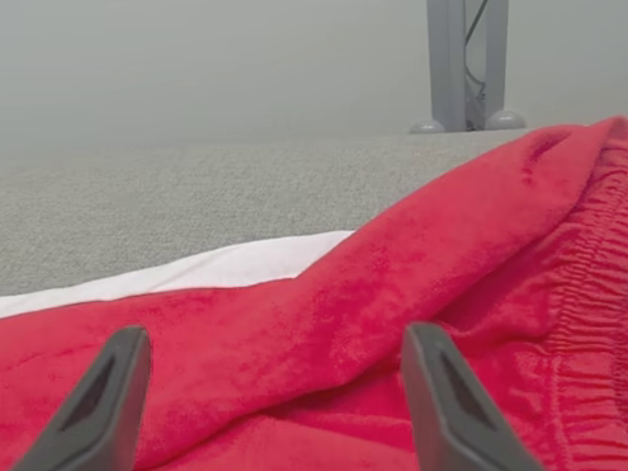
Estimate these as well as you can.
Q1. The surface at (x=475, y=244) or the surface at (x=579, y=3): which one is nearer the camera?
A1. the surface at (x=475, y=244)

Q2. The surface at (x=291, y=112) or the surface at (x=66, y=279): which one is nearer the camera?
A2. the surface at (x=66, y=279)

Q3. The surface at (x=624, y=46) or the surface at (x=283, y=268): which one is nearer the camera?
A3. the surface at (x=283, y=268)

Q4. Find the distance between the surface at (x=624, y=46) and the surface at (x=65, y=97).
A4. 56.9 centimeters

